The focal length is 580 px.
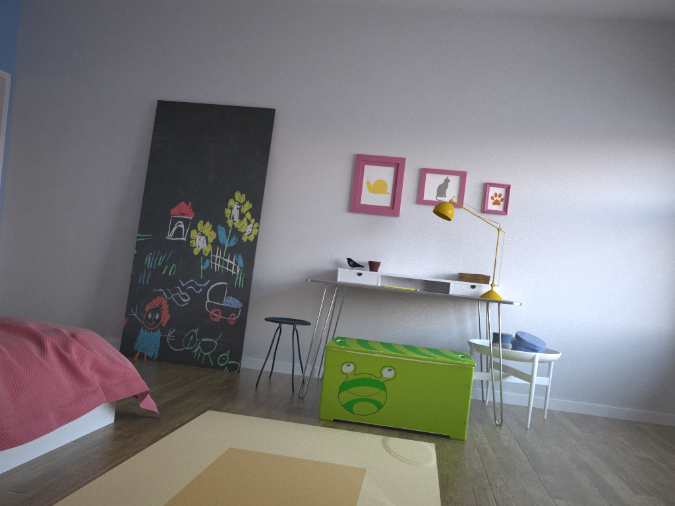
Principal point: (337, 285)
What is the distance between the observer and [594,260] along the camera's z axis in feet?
13.7

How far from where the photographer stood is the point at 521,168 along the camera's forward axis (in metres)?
4.26

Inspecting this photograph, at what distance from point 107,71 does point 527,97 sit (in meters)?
3.28

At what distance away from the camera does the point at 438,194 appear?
4.33 meters

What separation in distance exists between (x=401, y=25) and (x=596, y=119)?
159cm

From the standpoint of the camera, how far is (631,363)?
4.16 metres

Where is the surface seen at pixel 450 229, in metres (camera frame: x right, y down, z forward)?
(0.84, -0.41, 4.33)

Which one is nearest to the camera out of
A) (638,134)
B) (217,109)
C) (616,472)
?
(616,472)

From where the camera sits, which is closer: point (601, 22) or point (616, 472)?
point (616, 472)

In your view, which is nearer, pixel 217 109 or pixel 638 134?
pixel 638 134

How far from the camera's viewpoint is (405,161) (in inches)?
171

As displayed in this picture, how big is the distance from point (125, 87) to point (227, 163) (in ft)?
3.57

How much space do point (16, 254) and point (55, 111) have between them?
1.21 m

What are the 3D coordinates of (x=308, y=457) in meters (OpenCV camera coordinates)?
(-0.12, 0.74, 2.52)

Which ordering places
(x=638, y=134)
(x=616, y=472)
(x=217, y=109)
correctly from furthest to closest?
1. (x=217, y=109)
2. (x=638, y=134)
3. (x=616, y=472)

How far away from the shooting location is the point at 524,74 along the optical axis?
13.9 ft

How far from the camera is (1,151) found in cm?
476

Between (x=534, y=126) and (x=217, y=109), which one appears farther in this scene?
(x=217, y=109)

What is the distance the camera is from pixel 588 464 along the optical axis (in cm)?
292

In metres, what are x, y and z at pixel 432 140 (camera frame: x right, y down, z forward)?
(0.70, -1.08, 4.34)

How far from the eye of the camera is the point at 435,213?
401cm

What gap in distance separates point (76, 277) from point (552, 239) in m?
3.72

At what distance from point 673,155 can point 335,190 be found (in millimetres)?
2417
